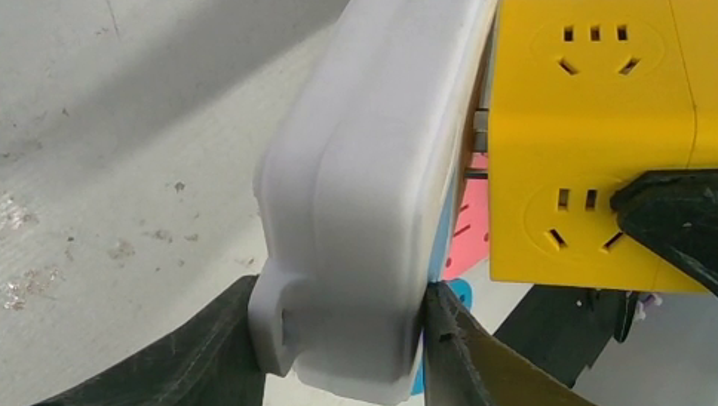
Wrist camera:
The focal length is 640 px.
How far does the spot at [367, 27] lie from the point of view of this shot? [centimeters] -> It's roughly 13.2 centimeters from the lens.
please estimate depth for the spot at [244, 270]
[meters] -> It's 0.284 meters away.
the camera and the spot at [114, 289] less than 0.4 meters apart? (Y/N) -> Y
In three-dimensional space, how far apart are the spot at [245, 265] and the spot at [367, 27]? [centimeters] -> 17.3 centimeters
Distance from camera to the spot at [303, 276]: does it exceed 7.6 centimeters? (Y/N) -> Y
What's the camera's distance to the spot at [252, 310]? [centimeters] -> Approximately 12.1 centimeters.
